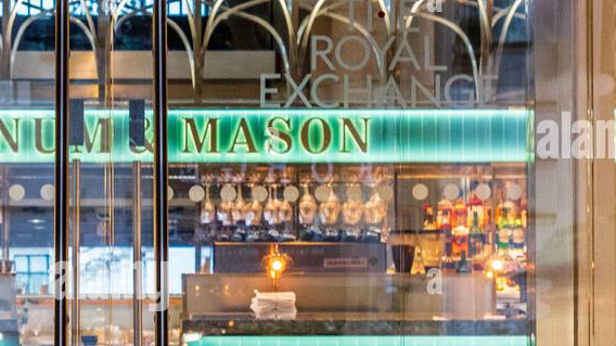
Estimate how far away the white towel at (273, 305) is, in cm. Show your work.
Endpoints: (249, 304), (296, 305)
True size ≈ 16.4 cm
Apparent size = sqrt((296 - 249)^2 + (305 - 304)^2) = 47 px
Focal length ≈ 1440 px
Depth = focal length * true size / apparent size = 1440 * 16.4 / 47 = 502.5 cm
